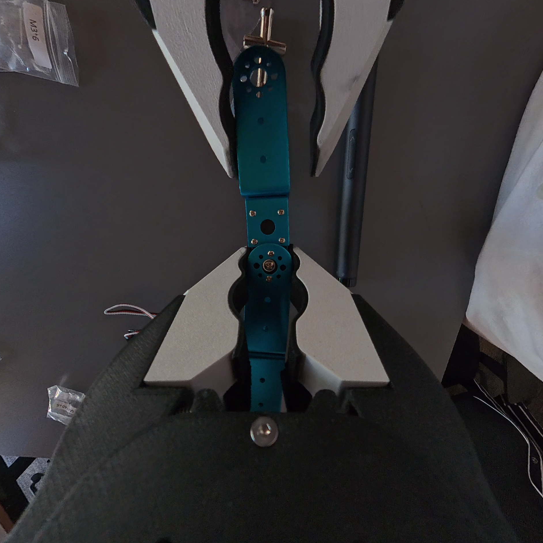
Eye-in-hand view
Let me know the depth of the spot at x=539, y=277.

0.152 m

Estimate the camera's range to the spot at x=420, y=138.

0.162 m

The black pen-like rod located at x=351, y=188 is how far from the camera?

0.162 m

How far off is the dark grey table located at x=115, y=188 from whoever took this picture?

0.182 m

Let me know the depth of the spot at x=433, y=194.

0.174 m

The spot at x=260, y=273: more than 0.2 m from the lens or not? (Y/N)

N

